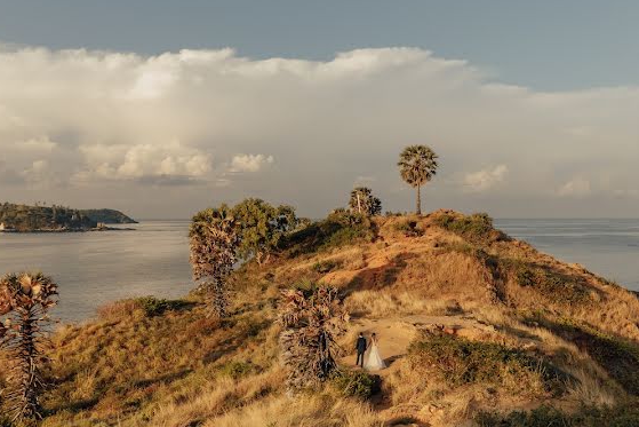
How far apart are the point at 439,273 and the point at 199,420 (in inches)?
1228

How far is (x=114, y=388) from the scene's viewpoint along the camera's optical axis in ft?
84.2

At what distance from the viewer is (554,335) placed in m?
23.8

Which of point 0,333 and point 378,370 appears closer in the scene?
point 378,370

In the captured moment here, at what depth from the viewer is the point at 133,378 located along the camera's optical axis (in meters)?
26.9

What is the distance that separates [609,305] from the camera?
35974 millimetres

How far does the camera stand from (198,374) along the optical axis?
2560 cm

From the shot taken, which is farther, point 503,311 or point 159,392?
point 503,311

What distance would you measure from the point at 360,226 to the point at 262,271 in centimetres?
1874

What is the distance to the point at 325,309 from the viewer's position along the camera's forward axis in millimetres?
17803

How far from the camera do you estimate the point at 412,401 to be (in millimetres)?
13791

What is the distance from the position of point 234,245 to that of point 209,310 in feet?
22.0

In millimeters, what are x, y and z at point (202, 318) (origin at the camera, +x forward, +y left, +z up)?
(35668, 8715, -7941)

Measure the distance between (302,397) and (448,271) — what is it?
30547 millimetres

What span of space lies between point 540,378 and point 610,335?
1607cm

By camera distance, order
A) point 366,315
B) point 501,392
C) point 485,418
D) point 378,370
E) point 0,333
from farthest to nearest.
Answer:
point 366,315 > point 0,333 > point 378,370 > point 501,392 > point 485,418

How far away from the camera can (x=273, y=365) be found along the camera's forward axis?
23652mm

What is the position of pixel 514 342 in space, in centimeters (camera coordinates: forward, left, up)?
(2005, -819, -546)

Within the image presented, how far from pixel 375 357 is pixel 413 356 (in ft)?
4.53

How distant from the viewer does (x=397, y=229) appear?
231ft

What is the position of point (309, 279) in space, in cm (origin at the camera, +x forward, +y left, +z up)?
(4916, 107, -695)

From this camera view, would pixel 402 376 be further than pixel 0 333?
No

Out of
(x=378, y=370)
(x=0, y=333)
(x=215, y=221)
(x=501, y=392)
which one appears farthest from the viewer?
(x=215, y=221)
